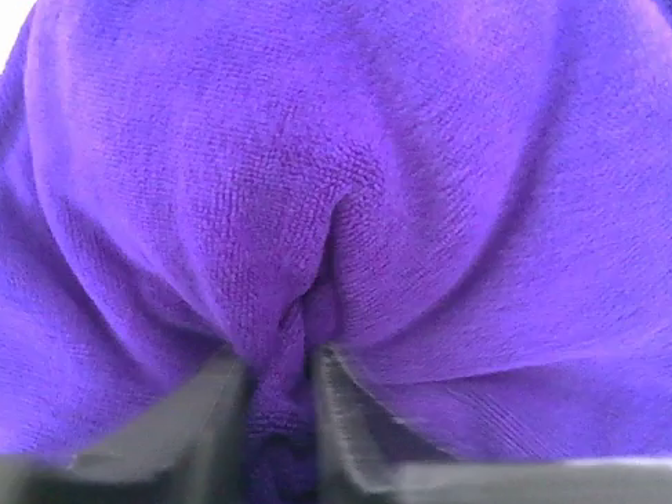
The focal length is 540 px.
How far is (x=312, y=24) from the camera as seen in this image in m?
0.101

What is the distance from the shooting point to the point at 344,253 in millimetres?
110

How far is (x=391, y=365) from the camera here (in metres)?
0.126

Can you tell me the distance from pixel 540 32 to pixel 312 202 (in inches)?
2.23

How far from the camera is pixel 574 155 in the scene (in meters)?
0.113

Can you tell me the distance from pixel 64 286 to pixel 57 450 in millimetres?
43

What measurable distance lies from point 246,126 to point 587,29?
0.233 ft

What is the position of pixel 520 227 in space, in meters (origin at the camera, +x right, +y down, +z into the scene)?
(0.039, -0.005, 0.115)

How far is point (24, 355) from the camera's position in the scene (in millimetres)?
129

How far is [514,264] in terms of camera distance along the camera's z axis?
11.7cm

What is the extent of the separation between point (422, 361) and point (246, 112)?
0.068m

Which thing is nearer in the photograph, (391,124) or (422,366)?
(391,124)

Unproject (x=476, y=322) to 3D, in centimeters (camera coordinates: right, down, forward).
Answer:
(3.1, 1.6, 12.1)

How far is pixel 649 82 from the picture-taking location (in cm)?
11.2

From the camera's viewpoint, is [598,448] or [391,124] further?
[598,448]

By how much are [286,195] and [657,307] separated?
8.7 centimetres

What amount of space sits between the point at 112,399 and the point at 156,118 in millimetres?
70

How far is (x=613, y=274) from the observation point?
0.391ft

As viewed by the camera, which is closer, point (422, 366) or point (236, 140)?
point (236, 140)

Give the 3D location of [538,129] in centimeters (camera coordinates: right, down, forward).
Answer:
(4.1, -2.5, 11.1)

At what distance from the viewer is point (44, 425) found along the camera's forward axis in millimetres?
132
